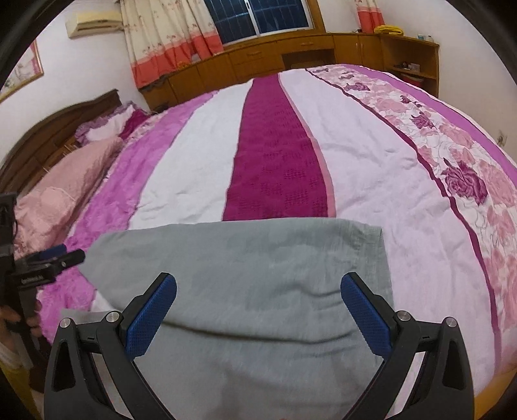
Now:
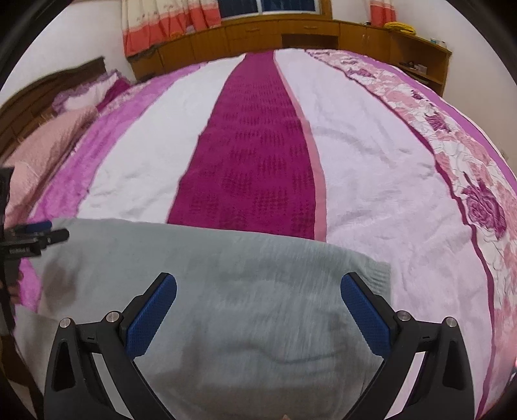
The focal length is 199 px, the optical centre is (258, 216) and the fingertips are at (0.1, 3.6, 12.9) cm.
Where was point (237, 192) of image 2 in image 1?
[272, 195]
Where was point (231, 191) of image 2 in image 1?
[268, 195]
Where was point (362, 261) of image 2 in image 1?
[361, 226]
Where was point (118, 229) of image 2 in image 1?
[178, 232]
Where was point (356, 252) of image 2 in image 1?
[357, 221]
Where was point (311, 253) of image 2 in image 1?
[327, 224]
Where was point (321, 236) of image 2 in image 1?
[332, 216]
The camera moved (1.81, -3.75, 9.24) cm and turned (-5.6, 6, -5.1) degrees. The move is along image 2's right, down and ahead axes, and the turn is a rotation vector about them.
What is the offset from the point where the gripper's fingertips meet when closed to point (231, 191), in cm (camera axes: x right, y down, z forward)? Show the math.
In image 1: (268, 195)
Lens distortion: small
Corrected for the turn = (268, 195) rotated by (5.6, -6, 5.1) degrees = (250, 175)
Shift in x = 250 - 231 = 19 px
Pixels from centre = 250 - 258 = -8 px
Depth = (focal length * move right - pixels from centre * move ahead) / shift = (199 * 1.81 - (-8) * 9.24) / 19 = (360.19 - (-73.92)) / 19 = 434.11 / 19 = 22.8 cm
Right of the camera = (x - centre x) * depth / focal length = (231 - 258) * 22.8 / 199 = -3.1 cm
Down from the camera = (y - centre y) * depth / focal length = (191 - 216) * 22.8 / 199 = -2.9 cm
From the fingertips = (right, down, depth) - fingertips = (-3.1, -2.9, 22.8) - (0.1, 3.6, 12.9) = (-3.2, -6.5, 9.9) cm
Would the fingertips close on that exact spot? no
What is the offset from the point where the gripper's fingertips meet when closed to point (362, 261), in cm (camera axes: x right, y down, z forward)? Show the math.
In image 1: (361, 226)
Lens distortion: noticeable, but triangulation still works here
Corrected for the turn = (361, 226) rotated by (5.6, -6, 5.1) degrees = (335, 214)
Shift in y = 214 - 261 = -47 px
Pixels from centre = 214 - 216 = -2 px
Depth = (focal length * move down - pixels from centre * move ahead) / shift = (199 * (-3.75) - (-2) * 9.24) / (-47) = (-746.25 - (-18.48)) / (-47) = -727.77 / (-47) = 15.5 cm
Right of the camera: about 9.2 cm
Down from the camera: about 3.9 cm
From the fingertips = (right, down, depth) - fingertips = (9.2, 3.9, 15.5) - (0.1, 3.6, 12.9) = (9.1, 0.3, 2.6) cm
Would the fingertips close on that exact spot? no
